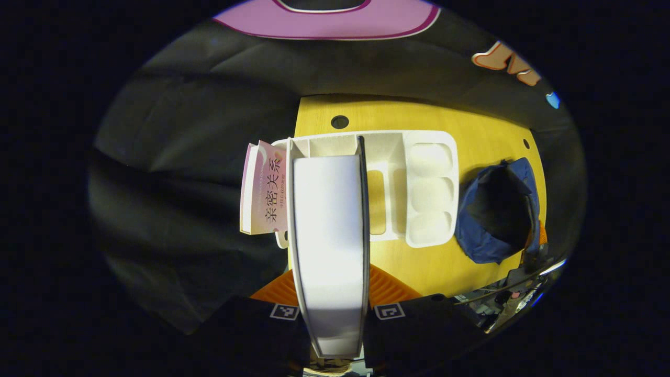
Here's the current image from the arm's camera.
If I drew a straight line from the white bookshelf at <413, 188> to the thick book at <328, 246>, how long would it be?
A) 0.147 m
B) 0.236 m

B) 0.236 m

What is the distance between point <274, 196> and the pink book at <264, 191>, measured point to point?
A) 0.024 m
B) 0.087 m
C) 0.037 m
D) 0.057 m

A) 0.024 m

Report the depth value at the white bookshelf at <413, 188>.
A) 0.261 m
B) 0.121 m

A) 0.261 m

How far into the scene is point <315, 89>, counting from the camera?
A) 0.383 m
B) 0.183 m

A) 0.383 m

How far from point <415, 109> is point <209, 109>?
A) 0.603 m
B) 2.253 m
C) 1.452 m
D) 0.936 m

A) 0.603 m

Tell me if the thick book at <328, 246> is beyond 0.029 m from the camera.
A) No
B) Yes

B) Yes

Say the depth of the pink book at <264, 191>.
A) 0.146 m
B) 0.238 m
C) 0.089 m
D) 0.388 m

B) 0.238 m

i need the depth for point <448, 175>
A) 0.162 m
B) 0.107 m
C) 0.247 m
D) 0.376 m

C) 0.247 m

